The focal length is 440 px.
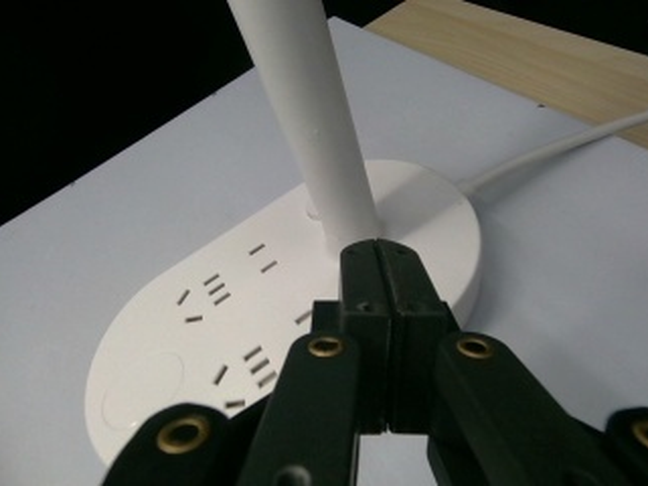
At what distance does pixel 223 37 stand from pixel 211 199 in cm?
20.3

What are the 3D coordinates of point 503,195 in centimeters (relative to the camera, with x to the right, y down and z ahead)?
(9.1, -2.4, 22.2)

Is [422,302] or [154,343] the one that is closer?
[422,302]

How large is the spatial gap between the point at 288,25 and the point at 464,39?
0.957ft

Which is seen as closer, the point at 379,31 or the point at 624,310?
the point at 624,310

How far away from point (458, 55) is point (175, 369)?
301mm

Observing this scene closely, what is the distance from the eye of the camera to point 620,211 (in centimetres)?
19.9

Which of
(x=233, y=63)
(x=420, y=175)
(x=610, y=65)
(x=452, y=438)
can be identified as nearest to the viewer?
(x=452, y=438)

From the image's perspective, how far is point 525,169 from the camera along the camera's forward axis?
227mm

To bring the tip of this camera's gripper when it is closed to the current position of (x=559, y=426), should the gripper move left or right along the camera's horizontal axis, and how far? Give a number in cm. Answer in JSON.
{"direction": "right", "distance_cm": 1.8}

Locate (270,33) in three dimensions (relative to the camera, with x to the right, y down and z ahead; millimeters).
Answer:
(-13, -51, 107)

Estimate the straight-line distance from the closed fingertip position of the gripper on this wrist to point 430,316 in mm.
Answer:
39

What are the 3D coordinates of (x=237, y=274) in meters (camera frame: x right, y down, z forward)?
(-0.038, 0.014, 0.196)

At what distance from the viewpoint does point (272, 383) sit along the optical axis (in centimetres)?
16.2

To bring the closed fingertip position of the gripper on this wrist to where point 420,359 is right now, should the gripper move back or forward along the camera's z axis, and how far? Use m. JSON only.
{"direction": "back", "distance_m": 0.036}

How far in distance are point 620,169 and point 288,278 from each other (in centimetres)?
17.1

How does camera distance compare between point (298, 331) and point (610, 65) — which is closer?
point (298, 331)

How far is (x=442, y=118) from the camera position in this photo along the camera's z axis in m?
0.27

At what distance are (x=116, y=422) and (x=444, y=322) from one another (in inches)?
5.81

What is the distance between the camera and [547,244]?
0.654 ft

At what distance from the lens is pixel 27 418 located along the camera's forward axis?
0.712 ft

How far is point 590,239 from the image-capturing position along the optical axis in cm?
19.5

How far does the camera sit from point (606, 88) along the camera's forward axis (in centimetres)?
27.8

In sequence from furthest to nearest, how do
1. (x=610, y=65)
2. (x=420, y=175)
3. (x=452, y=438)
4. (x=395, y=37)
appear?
1. (x=395, y=37)
2. (x=610, y=65)
3. (x=420, y=175)
4. (x=452, y=438)

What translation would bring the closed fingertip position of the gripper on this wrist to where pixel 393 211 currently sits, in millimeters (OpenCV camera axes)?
(21, -20, 82)

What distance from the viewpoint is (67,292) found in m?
0.26

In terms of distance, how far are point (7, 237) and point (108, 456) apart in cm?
22.1
